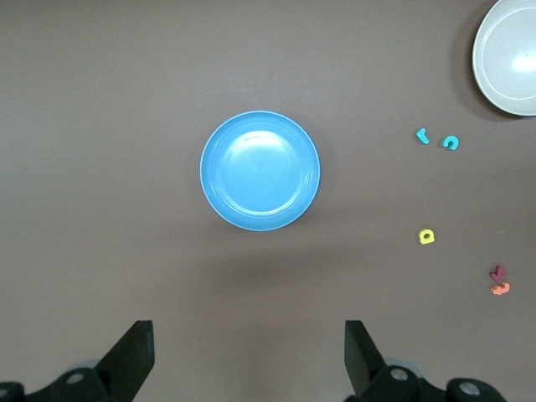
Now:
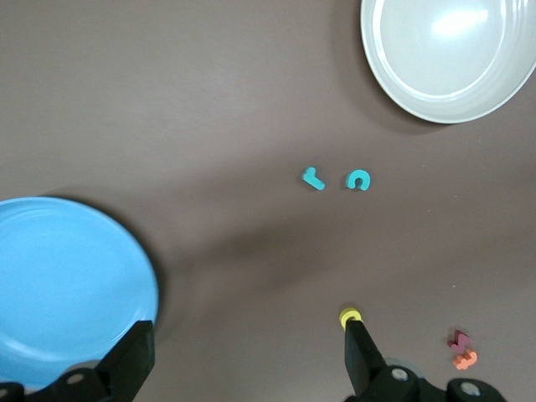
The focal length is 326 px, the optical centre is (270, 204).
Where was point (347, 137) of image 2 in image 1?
[449, 114]
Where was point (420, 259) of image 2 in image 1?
[481, 206]
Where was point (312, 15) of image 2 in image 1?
[444, 36]
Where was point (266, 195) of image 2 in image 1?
[391, 140]
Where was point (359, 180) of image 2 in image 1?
[451, 142]
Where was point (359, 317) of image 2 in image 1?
[432, 236]
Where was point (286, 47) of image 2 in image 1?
[424, 53]
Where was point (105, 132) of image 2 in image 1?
[310, 84]
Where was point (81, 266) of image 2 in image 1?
[275, 159]
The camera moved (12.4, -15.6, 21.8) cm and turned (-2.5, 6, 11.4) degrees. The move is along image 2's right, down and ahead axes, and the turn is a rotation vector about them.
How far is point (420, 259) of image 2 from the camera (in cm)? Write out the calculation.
Match in image 1: (481, 206)
Lens distortion: small
Corrected for the turn = (481, 206) rotated by (2.5, -6, -11.4) degrees = (431, 156)
Shift in y = 156 − 259 = -103 px
Pixels from centre = 156 − 204 = -48 px
Depth = (focal length × move down − pixels from centre × move ahead) ÷ shift = (326 × (-15.6) − (-48) × 21.8) ÷ (-103) = (-5085.6 − (-1046.4)) ÷ (-103) = -4039.2 ÷ (-103) = 39.2 cm
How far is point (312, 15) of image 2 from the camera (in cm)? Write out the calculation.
Match in image 1: (444, 36)
Lens distortion: small
Corrected for the turn = (444, 36) rotated by (2.5, -6, -11.4) degrees = (370, -2)
Shift in x = 370 − 312 = 58 px
Pixels from centre = 370 − 270 = 100 px
Depth = (focal length × move right − pixels from centre × move ahead) ÷ shift = (326 × 12.4 − 100 × 21.8) ÷ 58 = (4042.4 − 2180) ÷ 58 = 1862.4 ÷ 58 = 32.1 cm
